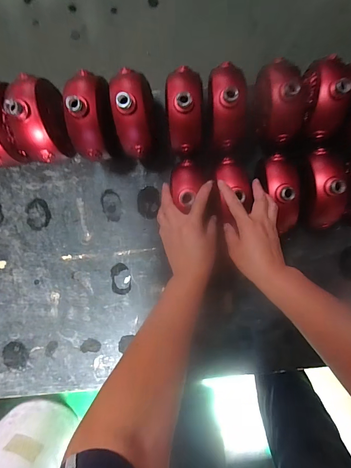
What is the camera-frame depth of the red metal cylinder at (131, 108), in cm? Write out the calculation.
Opposite edges: (127, 68), (139, 160)
Actual size across the line of sight ≈ 16.2 cm
Size in pixels = √((139 - 127)² + (160 - 68)²) = 93 px
Focal length ≈ 300 px
Depth = focal length × actual size / size in pixels = 300 × 16.2 / 93 = 52.3 cm
